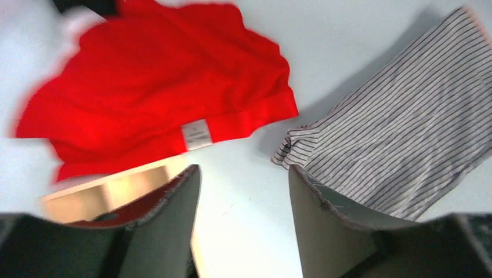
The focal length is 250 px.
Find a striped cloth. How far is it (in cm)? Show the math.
Location: (393, 147)
Edges: (368, 80), (448, 191)
Apparent span = √((448 − 368)² + (191 − 80)²) = 137 px
Actual span ≈ 17.4 cm
Distance = focal length × actual span ÷ apparent span = 250 × 17.4 ÷ 137 = 31.8 cm
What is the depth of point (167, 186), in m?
0.108
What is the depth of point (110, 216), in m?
0.075
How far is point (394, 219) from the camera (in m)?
0.071
